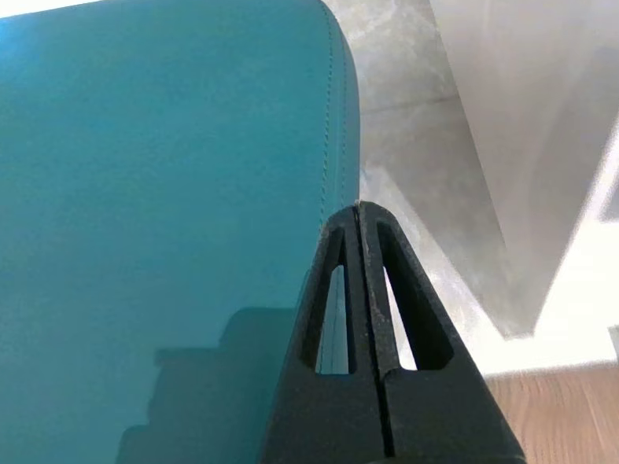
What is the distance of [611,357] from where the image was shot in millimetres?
713

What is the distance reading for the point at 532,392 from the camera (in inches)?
28.04

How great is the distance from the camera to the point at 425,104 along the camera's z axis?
1097mm

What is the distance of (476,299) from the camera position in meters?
0.81

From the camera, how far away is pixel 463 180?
958 mm

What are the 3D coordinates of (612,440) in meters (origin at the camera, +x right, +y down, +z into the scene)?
(0.397, 0.273, 0.655)

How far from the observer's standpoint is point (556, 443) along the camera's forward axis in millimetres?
669

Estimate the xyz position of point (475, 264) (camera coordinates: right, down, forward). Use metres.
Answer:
(0.278, 0.055, 0.850)

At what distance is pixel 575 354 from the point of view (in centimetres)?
72.7

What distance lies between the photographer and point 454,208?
36.49 inches

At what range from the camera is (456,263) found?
86.1 cm

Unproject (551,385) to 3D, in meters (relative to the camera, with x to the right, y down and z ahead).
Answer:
(0.343, 0.218, 0.711)
